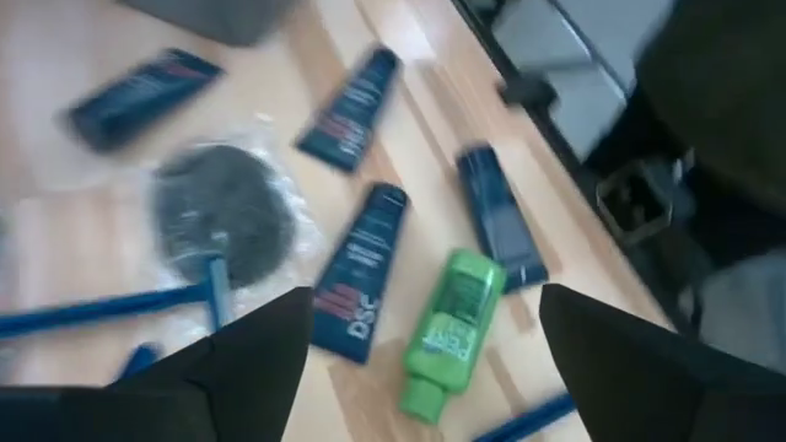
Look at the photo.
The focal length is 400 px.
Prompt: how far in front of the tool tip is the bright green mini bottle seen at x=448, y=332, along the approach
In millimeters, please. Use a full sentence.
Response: Moving straight along its axis, the tool tip reaches the level of the bright green mini bottle seen at x=448, y=332 after 87mm.

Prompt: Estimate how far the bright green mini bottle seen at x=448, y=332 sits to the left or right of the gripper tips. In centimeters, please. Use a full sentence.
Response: The lateral shift required before the jaws line up with the bright green mini bottle seen at x=448, y=332 is 1.8cm right.

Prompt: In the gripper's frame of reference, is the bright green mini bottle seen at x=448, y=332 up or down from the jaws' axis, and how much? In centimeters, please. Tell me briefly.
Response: The gripper should go 7.3cm down.

